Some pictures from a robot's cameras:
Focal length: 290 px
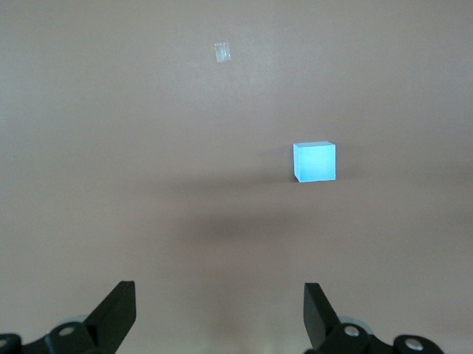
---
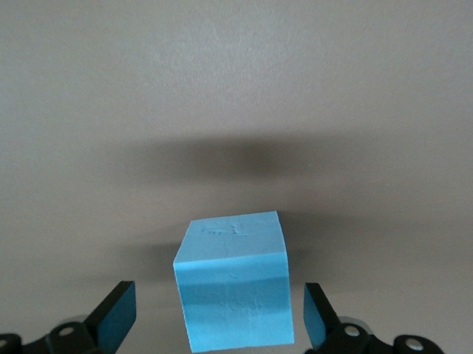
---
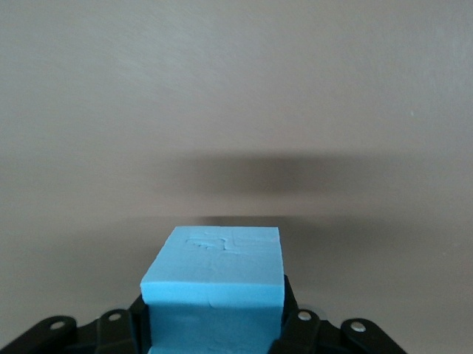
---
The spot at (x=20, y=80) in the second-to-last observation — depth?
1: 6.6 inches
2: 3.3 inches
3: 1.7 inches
1
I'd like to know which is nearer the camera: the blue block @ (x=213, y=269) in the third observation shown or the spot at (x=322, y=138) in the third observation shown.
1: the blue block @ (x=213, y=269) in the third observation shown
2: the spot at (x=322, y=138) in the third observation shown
1
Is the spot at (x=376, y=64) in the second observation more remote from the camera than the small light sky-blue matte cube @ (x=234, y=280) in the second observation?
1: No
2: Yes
2
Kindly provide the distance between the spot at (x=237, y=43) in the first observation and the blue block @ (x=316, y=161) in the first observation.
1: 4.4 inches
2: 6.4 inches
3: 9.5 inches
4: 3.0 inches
3
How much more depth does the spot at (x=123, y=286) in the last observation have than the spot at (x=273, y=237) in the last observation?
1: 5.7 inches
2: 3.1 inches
2
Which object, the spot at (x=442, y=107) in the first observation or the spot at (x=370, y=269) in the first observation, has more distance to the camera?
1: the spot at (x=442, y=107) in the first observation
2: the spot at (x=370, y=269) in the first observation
2
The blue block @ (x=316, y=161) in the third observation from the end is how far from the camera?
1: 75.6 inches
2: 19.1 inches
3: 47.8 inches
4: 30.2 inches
2
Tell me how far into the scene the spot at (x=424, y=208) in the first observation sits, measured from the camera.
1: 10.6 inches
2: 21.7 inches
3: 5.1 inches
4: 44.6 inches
2
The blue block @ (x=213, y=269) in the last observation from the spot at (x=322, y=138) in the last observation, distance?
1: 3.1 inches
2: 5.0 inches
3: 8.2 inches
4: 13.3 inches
2
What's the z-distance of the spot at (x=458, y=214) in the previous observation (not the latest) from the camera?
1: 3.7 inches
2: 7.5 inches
2
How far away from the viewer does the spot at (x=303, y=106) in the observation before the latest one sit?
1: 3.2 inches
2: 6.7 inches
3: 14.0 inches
2
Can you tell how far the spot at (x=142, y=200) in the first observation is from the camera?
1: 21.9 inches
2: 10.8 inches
1
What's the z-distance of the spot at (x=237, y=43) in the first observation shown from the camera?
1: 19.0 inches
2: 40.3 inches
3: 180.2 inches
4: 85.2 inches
1
